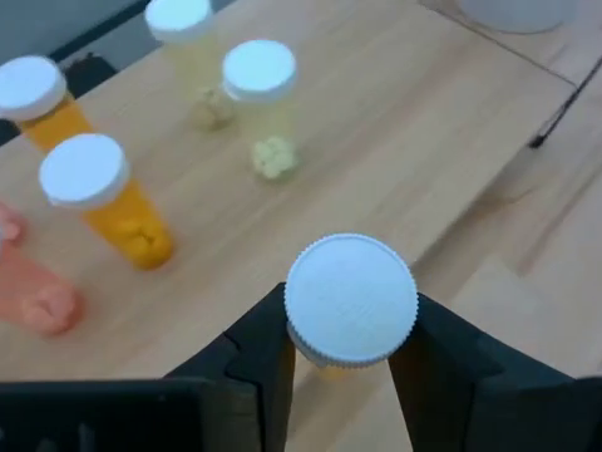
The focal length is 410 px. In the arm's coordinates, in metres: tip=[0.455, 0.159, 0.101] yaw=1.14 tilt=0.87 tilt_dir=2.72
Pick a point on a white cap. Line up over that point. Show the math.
White cap: pixel (350, 284)
Going straight down, the gripper lands at: (337, 300)
Gap right in the picture ≈ 0.001 m
Gap up in the picture ≈ -0.006 m, after correcting for the viewing angle (in raw pixels, the point is above the landing spot)
Picture right, in the arm's axes = (cos(yaw), sin(yaw)) = (cos(1.14), sin(1.14)) = (0.418, 0.909)
Picture up, in the arm's axes = (-sin(yaw), cos(yaw)) = (-0.909, 0.418)
Move = gap right × picture right + gap up × picture up = 0.001 × (0.418, 0.909) + (-0.006) × (-0.909, 0.418) = (0.006, -0.002) m
New position = tip + move = (0.455, 0.159) + (0.006, -0.002) = (0.461, 0.157) m
Distance to move = √(0.006² + (-0.002)²) = 0.006 m
Lined up before moving (within 0.02 m)? 0.006 < 0.02, so yes
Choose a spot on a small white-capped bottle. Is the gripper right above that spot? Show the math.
Small white-capped bottle: pixel (261, 62)
Going straight down, the gripper lands at: (337, 300)
Gap right in the picture ≈ -0.024 m
Gap up in the picture ≈ 0.087 m
Picture right, in the arm's axes = (cos(yaw), sin(yaw)) = (cos(1.14), sin(1.14)) = (0.418, 0.909)
Picture up, in the arm's axes = (-sin(yaw), cos(yaw)) = (-0.909, 0.418)
Move = gap right × picture right + gap up × picture up = -0.024 × (0.418, 0.909) + 0.087 × (-0.909, 0.418) = (-0.089, 0.015) m
New position = tip + move = (0.455, 0.159) + (-0.089, 0.015) = (0.366, 0.174) m
Distance to move = √((-0.089)² + 0.015²) = 0.090 m
Lined up (within 0.02 m)? 0.090 ≥ 0.02, so no
